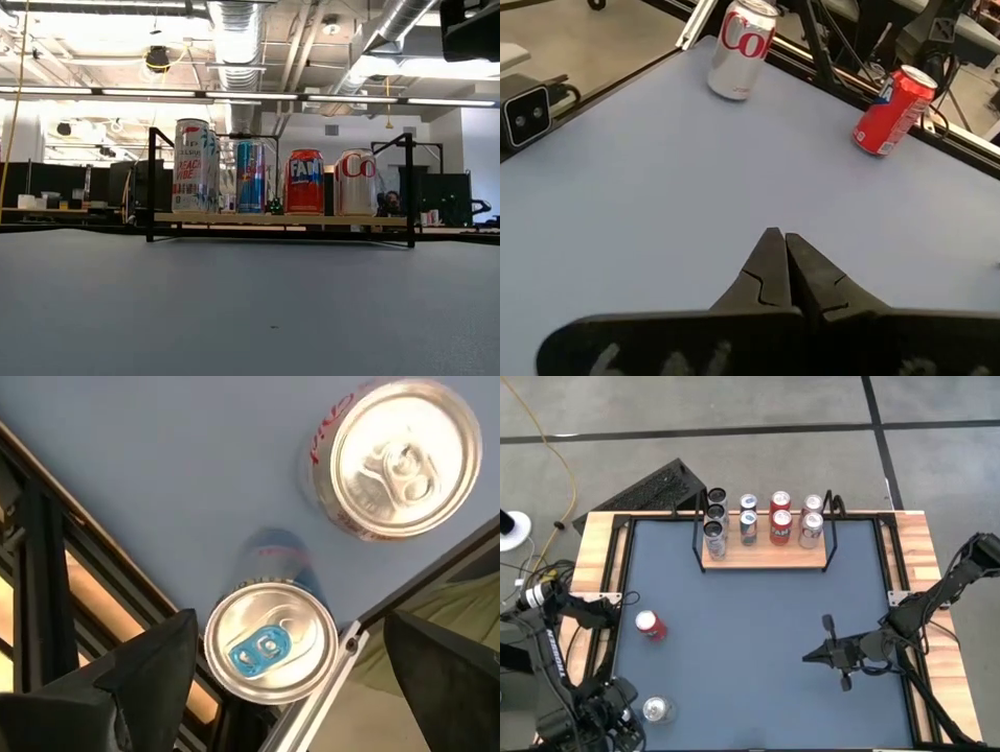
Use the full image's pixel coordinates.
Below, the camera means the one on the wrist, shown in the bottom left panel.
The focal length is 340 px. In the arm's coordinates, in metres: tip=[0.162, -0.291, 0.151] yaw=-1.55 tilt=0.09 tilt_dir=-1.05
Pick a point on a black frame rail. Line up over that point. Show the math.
Black frame rail: at (39, 554)
Going straight down, the gripper lands at: (278, 588)
Gap right in the picture ~ -0.123 m
Gap up in the picture ~ 0.005 m
Picture right, in the arm's axes = (cos(yaw), sin(yaw)) = (cos(-1.55), sin(-1.55)) = (0.021, -1.000)
Picture up, in the arm's axes = (-sin(yaw), cos(yaw)) = (1.000, 0.021)
Move = gap right * picture right + gap up * picture up = -0.123 * (0.021, -1.000) + 0.005 * (1.000, 0.021) = (0.002, 0.123) m
New position = tip + move = (0.162, -0.291) + (0.002, 0.123) = (0.164, -0.168) m
Length of the move = sqrt(0.002**2 + 0.123**2) = 0.123 m
Lined up before the move (within 0.02 m)? 0.123 >= 0.02, so no
